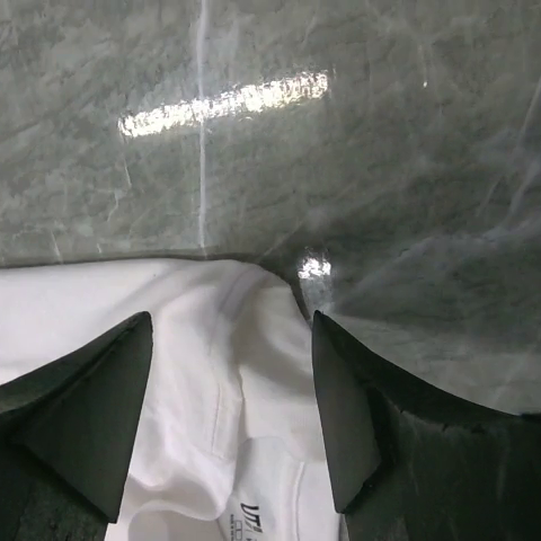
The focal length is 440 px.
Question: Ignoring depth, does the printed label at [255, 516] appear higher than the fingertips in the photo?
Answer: No.

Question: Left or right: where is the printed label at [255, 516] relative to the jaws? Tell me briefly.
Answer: It's right for the printed label at [255, 516].

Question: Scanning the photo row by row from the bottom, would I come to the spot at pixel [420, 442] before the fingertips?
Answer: Yes.

